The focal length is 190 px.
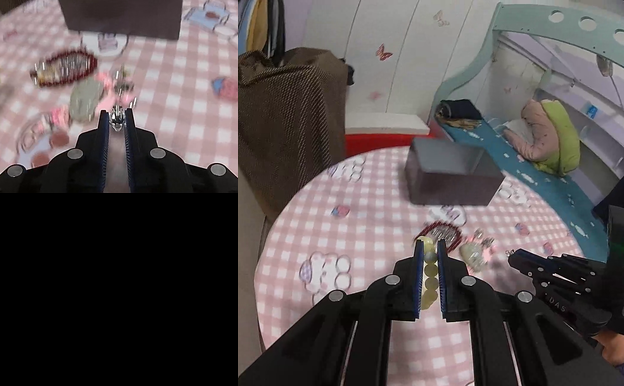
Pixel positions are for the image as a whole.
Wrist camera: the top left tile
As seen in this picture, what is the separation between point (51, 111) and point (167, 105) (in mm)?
106

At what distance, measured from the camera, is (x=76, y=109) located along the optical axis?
171mm

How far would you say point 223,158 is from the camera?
5.18 inches

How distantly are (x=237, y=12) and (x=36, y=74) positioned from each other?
0.289 meters

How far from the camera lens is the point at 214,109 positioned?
0.156 m

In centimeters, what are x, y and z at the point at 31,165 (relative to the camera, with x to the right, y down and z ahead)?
(-7.4, 6.1, 14.6)

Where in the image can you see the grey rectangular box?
[125,1]

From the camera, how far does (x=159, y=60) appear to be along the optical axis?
0.195 metres

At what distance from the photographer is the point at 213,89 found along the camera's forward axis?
16.7 centimetres

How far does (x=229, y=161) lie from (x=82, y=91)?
14.4 cm

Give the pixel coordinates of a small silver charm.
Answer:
(117,120)

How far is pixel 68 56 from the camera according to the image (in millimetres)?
212

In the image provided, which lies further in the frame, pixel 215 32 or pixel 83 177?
pixel 215 32

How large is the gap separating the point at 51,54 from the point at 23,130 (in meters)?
0.100

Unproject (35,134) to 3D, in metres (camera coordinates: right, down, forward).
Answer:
(-0.075, 0.037, 0.162)

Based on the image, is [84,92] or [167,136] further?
[84,92]

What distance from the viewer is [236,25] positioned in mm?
214

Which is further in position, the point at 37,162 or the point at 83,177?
the point at 37,162

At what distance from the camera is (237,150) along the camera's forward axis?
5.21 inches
